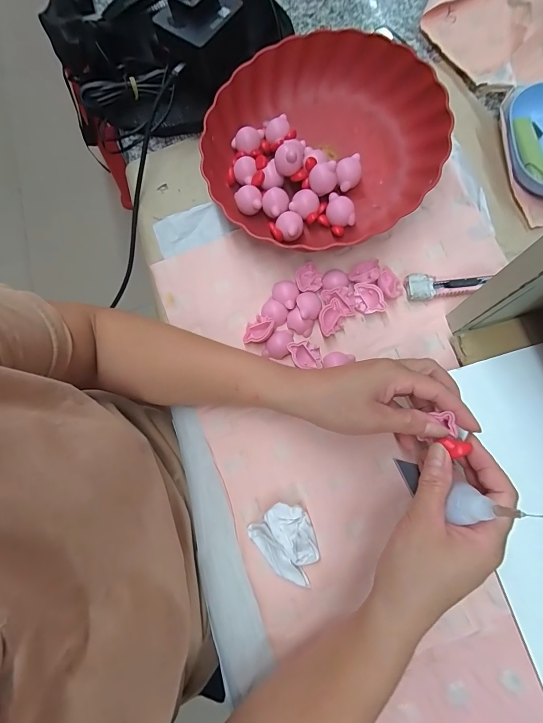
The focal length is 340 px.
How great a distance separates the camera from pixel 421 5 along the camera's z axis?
464 mm

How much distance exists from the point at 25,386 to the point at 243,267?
23.4cm

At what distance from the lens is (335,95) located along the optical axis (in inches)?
15.97

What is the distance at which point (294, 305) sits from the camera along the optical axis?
35.3cm

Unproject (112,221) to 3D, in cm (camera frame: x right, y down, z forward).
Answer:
(-56.0, -49.2, 121.3)

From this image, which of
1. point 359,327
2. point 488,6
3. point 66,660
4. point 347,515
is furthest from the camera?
point 488,6

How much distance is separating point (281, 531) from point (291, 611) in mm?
67

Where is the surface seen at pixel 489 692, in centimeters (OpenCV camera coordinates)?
(17.8, 27.1, 28.2)

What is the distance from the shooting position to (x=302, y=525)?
30.1 centimetres

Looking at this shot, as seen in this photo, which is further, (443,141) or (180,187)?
(180,187)

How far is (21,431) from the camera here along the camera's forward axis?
0.197 metres

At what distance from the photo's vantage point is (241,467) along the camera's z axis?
13.02 inches

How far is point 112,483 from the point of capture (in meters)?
0.233

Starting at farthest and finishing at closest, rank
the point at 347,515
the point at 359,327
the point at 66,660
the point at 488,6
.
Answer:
the point at 488,6
the point at 359,327
the point at 347,515
the point at 66,660

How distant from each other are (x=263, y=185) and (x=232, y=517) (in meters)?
0.342

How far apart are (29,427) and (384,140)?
434 millimetres

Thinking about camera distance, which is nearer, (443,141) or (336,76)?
(443,141)

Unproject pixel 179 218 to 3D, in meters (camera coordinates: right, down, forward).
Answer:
(-0.104, -0.161, 0.389)

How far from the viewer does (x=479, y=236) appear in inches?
14.52

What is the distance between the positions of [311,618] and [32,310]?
0.332m

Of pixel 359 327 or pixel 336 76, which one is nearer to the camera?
pixel 359 327

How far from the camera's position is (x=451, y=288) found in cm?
34.8

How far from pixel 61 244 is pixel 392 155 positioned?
123.1cm
